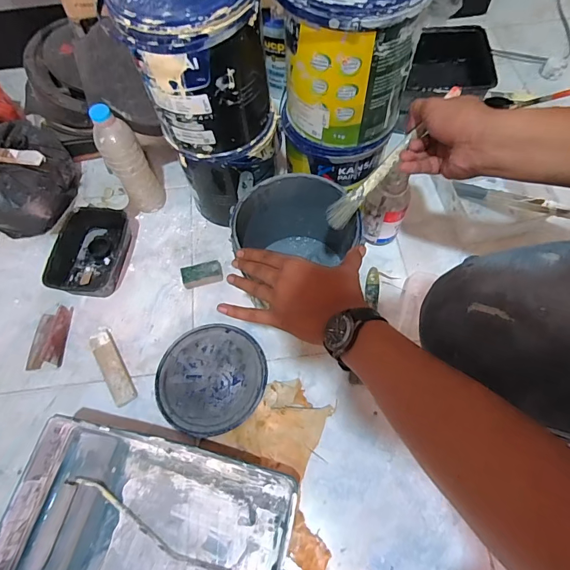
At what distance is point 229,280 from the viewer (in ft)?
1.679

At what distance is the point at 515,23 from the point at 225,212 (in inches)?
36.25

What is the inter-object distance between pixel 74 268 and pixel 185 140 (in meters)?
0.346

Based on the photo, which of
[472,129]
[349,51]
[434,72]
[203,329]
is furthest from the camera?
[434,72]

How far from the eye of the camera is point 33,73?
75.7 cm

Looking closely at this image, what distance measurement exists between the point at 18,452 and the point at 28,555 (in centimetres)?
14.4

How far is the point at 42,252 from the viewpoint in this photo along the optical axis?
2.454ft

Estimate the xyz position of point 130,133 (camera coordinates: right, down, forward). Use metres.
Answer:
(-0.258, -0.253, 0.643)

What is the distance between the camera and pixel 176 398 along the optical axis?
615mm

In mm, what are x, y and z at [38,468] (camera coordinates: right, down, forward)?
(-339, 252, 530)

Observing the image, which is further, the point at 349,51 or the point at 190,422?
the point at 190,422

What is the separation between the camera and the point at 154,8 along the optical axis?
42.0cm

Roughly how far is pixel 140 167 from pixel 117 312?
0.862ft

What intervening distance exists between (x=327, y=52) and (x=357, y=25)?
4.7 cm

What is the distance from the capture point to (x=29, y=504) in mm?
523

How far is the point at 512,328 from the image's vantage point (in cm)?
31.5

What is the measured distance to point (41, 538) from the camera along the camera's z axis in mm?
533

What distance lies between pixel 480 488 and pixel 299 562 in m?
0.405

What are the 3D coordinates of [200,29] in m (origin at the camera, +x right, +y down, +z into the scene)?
(-0.091, -0.276, 0.416)

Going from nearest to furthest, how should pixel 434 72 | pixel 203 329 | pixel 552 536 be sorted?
pixel 552 536, pixel 203 329, pixel 434 72

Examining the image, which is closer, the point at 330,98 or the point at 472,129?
the point at 472,129

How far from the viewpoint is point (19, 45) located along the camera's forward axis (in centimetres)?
94.4

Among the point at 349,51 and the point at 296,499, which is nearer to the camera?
the point at 349,51
